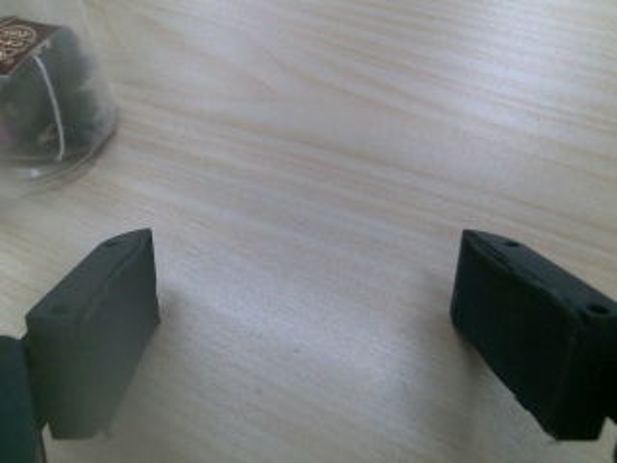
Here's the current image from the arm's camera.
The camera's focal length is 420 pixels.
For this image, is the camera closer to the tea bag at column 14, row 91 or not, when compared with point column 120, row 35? Yes.
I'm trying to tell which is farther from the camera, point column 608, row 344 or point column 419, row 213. point column 419, row 213
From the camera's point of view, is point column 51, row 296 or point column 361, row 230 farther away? point column 361, row 230
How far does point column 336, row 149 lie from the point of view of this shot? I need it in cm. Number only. 13.5
